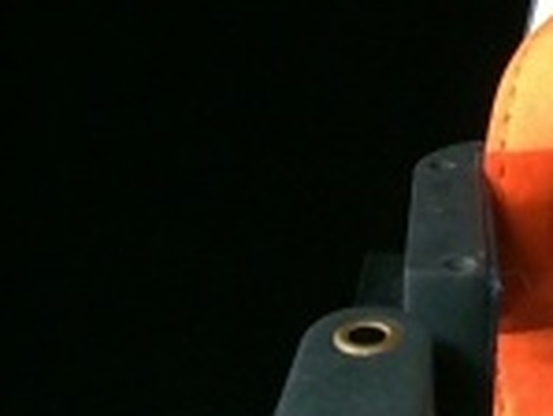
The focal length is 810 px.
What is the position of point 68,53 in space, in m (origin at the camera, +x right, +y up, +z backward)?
(-0.266, 0.207, -1.148)

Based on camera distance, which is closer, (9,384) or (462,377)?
(462,377)

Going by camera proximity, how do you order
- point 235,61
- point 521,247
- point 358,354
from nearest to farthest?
point 358,354 → point 521,247 → point 235,61

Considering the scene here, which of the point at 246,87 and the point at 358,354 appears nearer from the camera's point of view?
the point at 358,354

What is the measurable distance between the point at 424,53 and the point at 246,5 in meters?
0.312

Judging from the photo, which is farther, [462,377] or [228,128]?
[228,128]

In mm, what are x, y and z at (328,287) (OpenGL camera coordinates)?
(93, -134, -1394)

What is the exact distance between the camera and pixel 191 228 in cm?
128.1

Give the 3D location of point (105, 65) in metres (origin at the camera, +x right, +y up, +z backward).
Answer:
(-0.223, 0.196, -1.167)

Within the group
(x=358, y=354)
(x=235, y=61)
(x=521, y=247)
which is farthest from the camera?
(x=235, y=61)

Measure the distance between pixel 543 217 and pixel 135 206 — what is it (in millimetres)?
1154

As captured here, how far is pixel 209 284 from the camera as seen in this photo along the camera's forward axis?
132.1cm

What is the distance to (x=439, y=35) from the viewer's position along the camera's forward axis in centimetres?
132.0

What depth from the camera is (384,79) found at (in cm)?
131.3

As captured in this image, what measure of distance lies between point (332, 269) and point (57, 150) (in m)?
0.471

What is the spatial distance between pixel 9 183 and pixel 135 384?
1.206ft

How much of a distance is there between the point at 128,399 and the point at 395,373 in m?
1.315

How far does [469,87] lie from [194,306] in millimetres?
581

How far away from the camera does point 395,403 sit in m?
0.066

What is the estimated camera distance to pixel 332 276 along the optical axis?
1.389 m

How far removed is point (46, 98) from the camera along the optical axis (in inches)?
45.54

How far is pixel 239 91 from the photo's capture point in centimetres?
124.0

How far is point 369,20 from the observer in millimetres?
1274
